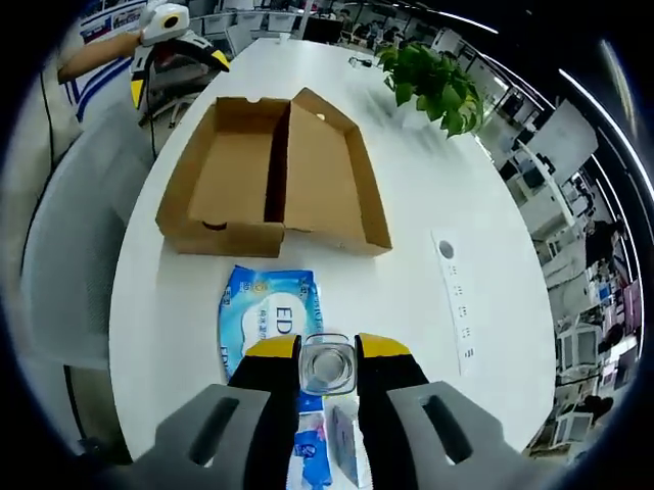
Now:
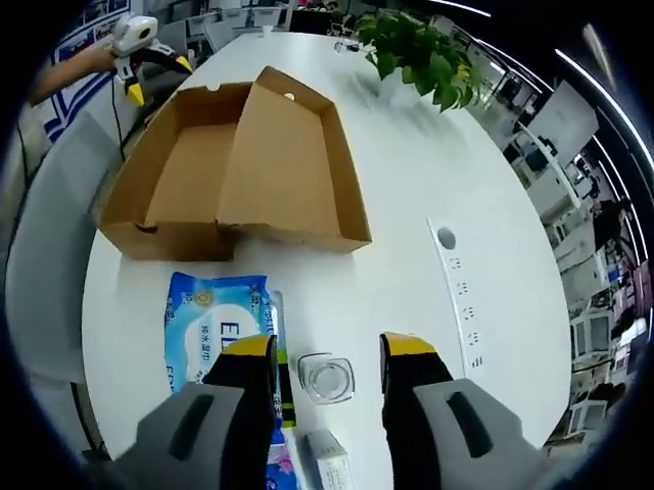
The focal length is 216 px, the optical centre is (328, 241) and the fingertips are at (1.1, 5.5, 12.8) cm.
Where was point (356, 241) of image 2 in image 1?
[379, 248]
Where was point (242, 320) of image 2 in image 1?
[294, 305]
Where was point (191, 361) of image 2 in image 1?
[248, 341]
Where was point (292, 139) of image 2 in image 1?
[328, 158]
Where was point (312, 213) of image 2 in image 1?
[344, 221]
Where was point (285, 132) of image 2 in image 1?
[322, 151]
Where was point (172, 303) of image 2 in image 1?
[229, 292]
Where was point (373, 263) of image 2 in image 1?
[391, 268]
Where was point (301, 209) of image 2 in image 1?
[339, 219]
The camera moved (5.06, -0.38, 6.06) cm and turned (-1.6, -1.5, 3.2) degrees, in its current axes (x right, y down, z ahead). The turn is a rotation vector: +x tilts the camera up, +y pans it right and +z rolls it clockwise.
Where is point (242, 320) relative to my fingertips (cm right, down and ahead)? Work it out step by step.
In image 1: (294, 305)
Lens distortion: too large to triangulate
Depth ≈ 17.9 cm
Right of the camera ≈ -7.9 cm
Down from the camera ≈ 7.3 cm
Offset = (right, down, depth) - fingertips = (-7.9, 7.3, 17.9) - (1.1, 5.5, 12.8) = (-9.0, 1.8, 5.1) cm
Between the fingers? no
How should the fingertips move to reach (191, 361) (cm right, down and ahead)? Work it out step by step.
In image 1: (248, 341)
Lens distortion: too large to triangulate
Depth ≈ 14.5 cm
Right of the camera ≈ -12.5 cm
Down from the camera ≈ 11.1 cm
Offset = (right, down, depth) - fingertips = (-12.5, 11.1, 14.5) - (1.1, 5.5, 12.8) = (-13.6, 5.6, 1.7) cm
Between the fingers? no
